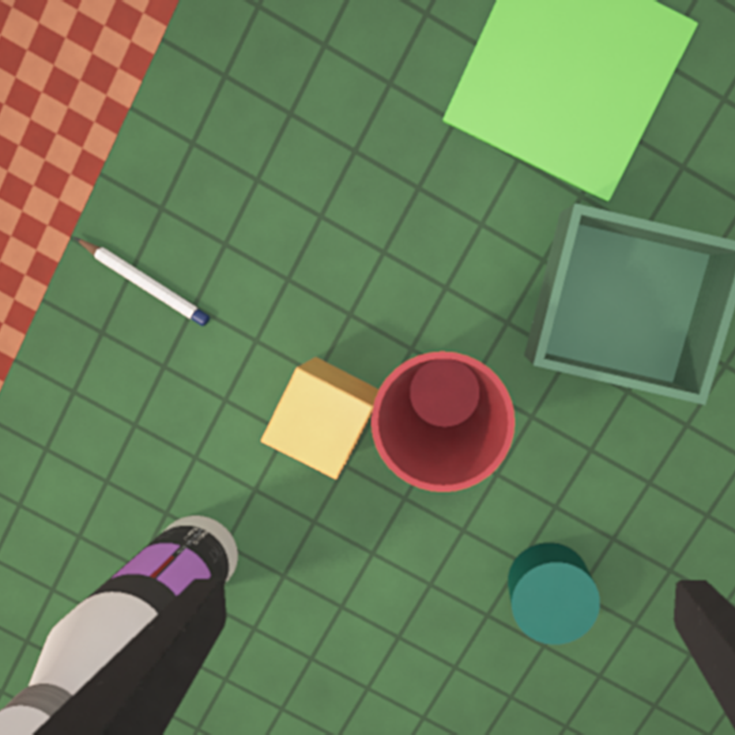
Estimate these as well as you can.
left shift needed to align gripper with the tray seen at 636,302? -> No.
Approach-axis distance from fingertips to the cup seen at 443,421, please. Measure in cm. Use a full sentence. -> The approach-axis offset between the TCP and the cup seen at 443,421 is 23.1 cm.
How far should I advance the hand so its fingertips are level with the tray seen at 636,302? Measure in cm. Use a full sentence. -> The forward distance from the fingertips along the gripper's pointing direction to the tray seen at 636,302 is 23.4 cm.
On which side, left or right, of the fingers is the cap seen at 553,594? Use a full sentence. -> The lateral correction needed for the cap seen at 553,594 is to the right.
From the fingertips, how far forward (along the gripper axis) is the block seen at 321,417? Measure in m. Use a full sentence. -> Only counting the approach direction, the block seen at 321,417 is forward of the fingertip plane by 0.190 m.
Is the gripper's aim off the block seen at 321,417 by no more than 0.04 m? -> No.
